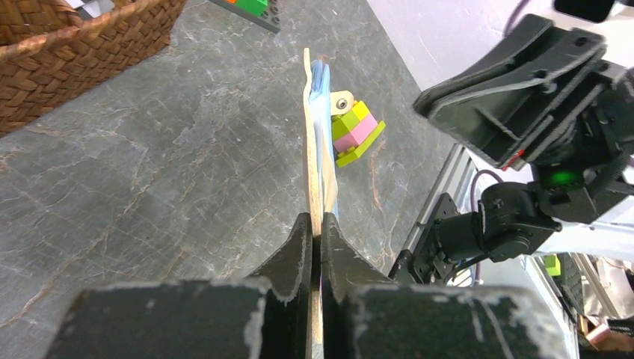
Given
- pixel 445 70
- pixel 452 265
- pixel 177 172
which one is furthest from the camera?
pixel 445 70

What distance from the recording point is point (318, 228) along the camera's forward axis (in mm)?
120

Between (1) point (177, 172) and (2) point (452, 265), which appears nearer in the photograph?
(1) point (177, 172)

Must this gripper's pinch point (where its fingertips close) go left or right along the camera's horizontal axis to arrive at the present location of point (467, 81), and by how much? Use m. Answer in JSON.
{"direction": "right", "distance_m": 0.096}

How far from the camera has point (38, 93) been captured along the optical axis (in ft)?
0.581

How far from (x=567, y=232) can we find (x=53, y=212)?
474 mm

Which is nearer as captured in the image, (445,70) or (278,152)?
(278,152)

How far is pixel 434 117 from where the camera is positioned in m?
0.197

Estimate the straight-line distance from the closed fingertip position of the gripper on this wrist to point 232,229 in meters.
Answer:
0.141

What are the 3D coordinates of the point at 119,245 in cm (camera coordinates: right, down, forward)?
(-13.2, 4.3, 21.0)

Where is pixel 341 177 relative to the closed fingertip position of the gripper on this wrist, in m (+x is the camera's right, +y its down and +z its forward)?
(0.025, -0.022, 0.238)

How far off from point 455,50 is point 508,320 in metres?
0.685

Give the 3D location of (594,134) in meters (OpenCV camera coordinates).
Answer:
(0.228, -0.039, 0.269)

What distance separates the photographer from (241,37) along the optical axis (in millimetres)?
352

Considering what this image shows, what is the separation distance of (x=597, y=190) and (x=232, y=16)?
40.2cm

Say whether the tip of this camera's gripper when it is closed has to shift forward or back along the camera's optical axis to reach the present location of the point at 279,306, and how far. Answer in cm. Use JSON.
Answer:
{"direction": "back", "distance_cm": 10.8}

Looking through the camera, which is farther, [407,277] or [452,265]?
[452,265]

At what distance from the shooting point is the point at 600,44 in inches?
7.98

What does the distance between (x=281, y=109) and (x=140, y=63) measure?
0.141m

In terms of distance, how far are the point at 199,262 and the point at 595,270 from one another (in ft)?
4.478

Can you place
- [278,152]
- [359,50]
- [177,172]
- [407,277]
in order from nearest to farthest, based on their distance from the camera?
1. [177,172]
2. [278,152]
3. [407,277]
4. [359,50]

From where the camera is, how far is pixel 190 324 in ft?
0.103

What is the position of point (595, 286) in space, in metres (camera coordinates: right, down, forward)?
(0.937, 0.364, 1.097)

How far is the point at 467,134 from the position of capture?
221 mm

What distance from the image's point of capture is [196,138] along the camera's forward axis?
0.898ft

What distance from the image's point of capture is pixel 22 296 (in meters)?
0.172

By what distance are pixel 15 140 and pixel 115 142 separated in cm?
5.2
